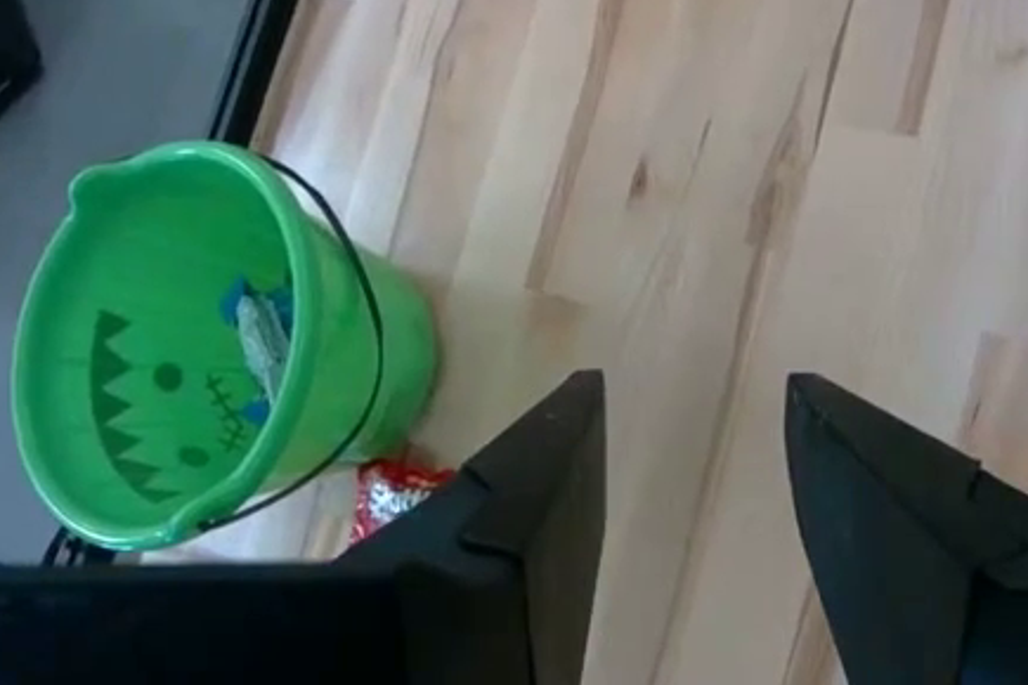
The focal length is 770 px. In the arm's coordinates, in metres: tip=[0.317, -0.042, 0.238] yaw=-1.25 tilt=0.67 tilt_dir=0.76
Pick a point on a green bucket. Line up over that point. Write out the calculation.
Green bucket: pixel (185, 348)
Going straight down, the gripper lands at: (835, 446)
Error right in the picture ≈ -0.319 m
Error up in the picture ≈ 0.050 m
Picture right, in the arm's axes = (cos(yaw), sin(yaw)) = (cos(-1.25), sin(-1.25)) = (0.315, -0.949)
Picture up, in the arm's axes = (-sin(yaw), cos(yaw)) = (0.949, 0.315)
Move = error right * picture right + error up * picture up = -0.319 * (0.315, -0.949) + 0.050 * (0.949, 0.315) = (-0.053, 0.318) m
New position = tip + move = (0.317, -0.042) + (-0.053, 0.318) = (0.264, 0.276) m
Length of the move = sqrt((-0.053)^2 + 0.318^2) = 0.322 m
Lined up already (within 0.02 m)? 0.322 >= 0.02, so no
